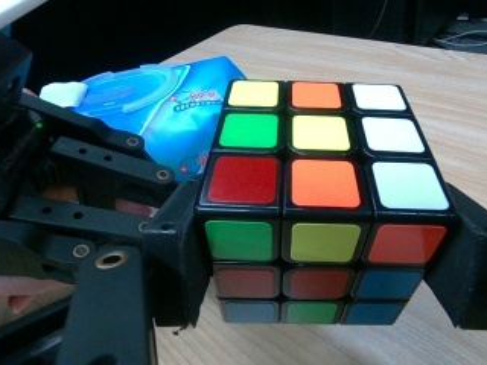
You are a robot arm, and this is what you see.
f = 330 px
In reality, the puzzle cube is 2.2 inches wide.
